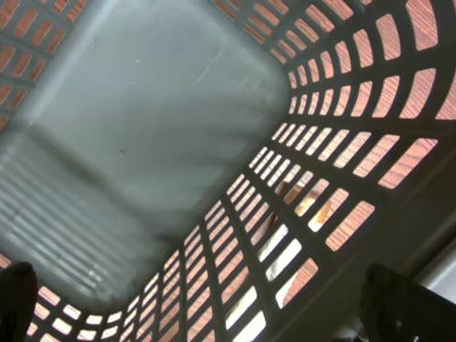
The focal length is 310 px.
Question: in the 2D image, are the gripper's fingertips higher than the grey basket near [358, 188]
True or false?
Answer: False.

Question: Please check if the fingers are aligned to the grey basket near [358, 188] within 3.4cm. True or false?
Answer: false

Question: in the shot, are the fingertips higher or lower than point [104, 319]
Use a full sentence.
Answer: The fingertips are higher in the shot.

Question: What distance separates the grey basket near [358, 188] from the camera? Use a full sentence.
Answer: The grey basket near [358, 188] has a depth from the camera of 15.3cm.

